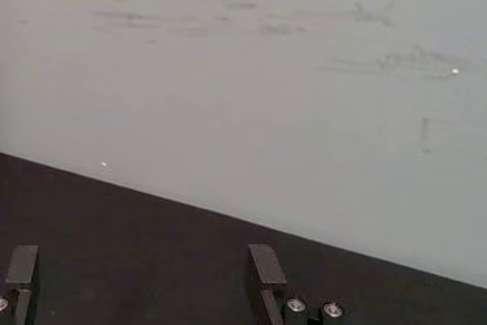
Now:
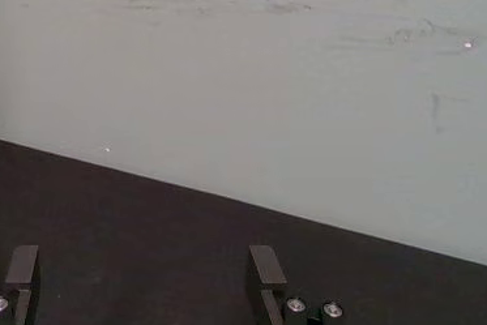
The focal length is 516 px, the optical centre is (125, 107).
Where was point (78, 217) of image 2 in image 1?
[74, 232]
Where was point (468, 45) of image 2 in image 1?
[455, 71]
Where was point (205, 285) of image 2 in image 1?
[197, 302]
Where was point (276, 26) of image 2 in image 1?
[269, 48]
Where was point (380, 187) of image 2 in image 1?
[370, 206]
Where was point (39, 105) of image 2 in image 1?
[37, 118]
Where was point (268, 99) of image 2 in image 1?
[261, 119]
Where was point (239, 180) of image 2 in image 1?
[232, 197]
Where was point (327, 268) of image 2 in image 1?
[316, 286]
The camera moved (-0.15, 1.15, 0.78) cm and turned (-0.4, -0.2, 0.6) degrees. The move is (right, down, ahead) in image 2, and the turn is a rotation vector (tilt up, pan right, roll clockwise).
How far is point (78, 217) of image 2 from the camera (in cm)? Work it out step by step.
Same point in image 1: (74, 232)
Lens distortion: small
Corrected for the turn = (74, 232) rotated by (0.4, 0.2, -0.6) degrees = (77, 229)
Parallax in y = 229 − 217 = 12 px
Pixels from centre = 229 − 107 = 122 px
Depth = (focal length × move down − pixels from centre × move ahead) / parallax = (516 × 1.15 − 122 × 0.78) / 12 = (593.4 − 95.16) / 12 = 498.24 / 12 = 41.5 cm
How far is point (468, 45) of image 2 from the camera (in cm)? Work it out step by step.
Same point in image 1: (455, 71)
Lens distortion: small
Corrected for the turn = (455, 71) rotated by (0.4, 0.2, -0.6) degrees = (457, 64)
Parallax in y = 64 − 45 = 19 px
Pixels from centre = 64 − 107 = -43 px
Depth = (focal length × move down − pixels from centre × move ahead) / parallax = (516 × 1.15 − (-43) × 0.78) / 19 = (593.4 − (-33.54)) / 19 = 626.94 / 19 = 33.0 cm
